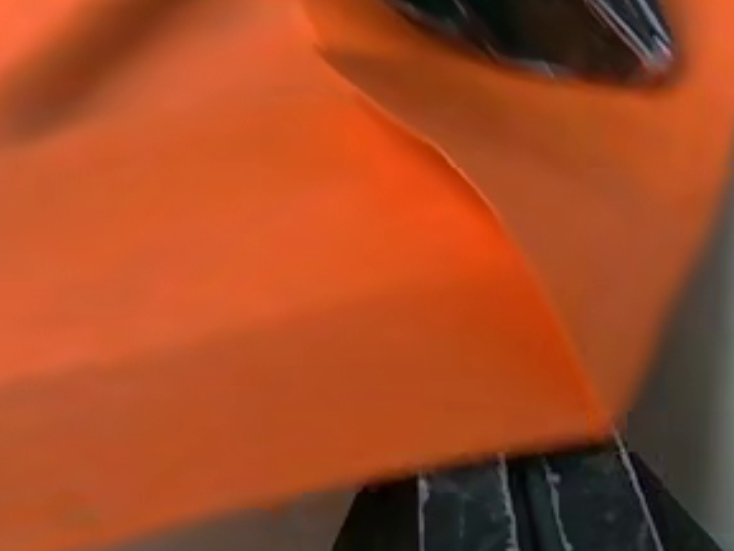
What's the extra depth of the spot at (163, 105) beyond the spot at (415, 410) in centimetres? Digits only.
5.4
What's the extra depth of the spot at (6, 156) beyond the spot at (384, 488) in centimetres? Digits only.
6.0
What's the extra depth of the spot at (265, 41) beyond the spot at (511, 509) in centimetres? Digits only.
6.6
